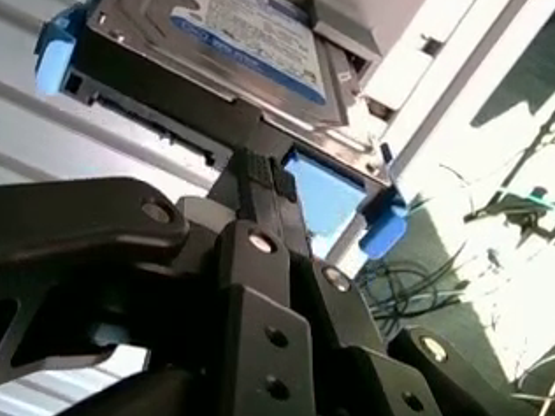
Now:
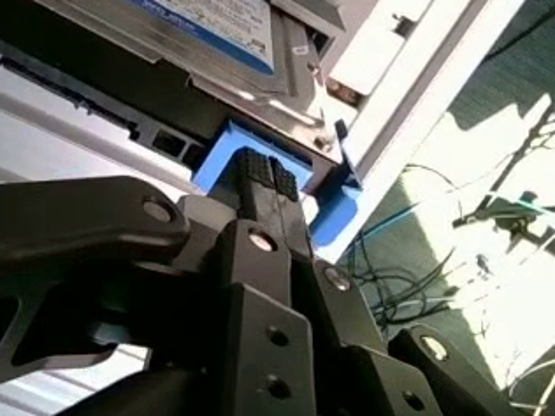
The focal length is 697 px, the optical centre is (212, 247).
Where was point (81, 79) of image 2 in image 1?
[168, 115]
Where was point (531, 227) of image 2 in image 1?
[541, 222]
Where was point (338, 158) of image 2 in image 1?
[386, 181]
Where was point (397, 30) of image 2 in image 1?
[425, 50]
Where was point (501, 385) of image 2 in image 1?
[510, 377]
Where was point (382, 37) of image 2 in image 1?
[411, 56]
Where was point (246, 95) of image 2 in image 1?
[308, 126]
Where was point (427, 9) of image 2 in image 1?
[454, 31]
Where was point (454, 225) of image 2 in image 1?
[465, 220]
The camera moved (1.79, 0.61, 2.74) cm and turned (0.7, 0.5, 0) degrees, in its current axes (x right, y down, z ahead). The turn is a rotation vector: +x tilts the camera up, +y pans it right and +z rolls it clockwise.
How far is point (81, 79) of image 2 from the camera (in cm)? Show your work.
Match in image 1: (168, 115)
Lens distortion: small
Corrected for the turn = (168, 115) rotated by (-0.7, -0.5, 0) degrees = (162, 124)
Parallax in x = 162 - 81 = 81 px
Pixels from centre = 162 - 212 = -50 px
Depth = (focal length * move right - pixels from centre * move ahead) / parallax = (697 * 1.79 - (-50) * 2.74) / 81 = (1247.63 - (-137)) / 81 = 1384.63 / 81 = 17.1 cm
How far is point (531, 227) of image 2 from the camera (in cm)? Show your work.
Match in image 1: (541, 222)
Lens distortion: small
Corrected for the turn = (541, 222) rotated by (-0.7, -0.5, 0) degrees = (533, 231)
Parallax in y = 231 - 227 = 4 px, too small to triangulate
Estimated depth: about 130.4 cm
